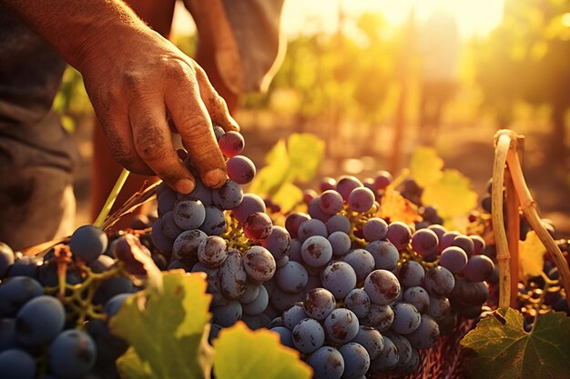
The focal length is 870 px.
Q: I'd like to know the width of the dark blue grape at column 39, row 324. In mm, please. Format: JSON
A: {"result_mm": 21}
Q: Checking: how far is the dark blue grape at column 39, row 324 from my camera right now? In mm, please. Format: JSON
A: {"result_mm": 321}
